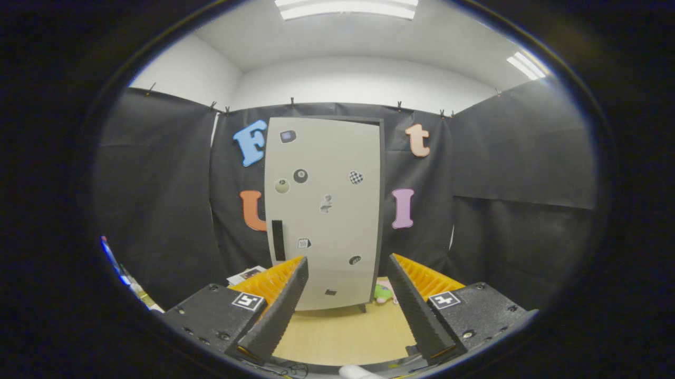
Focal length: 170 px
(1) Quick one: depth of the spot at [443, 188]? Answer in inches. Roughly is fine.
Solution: 44 inches
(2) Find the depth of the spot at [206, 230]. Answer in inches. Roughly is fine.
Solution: 34 inches
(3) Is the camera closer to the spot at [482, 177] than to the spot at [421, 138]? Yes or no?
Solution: yes
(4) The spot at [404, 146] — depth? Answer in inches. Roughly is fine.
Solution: 43 inches
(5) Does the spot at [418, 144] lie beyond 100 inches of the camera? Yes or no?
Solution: no
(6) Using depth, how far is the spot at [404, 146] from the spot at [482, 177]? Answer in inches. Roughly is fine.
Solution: 24 inches
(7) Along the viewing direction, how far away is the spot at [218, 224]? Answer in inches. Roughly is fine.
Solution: 38 inches
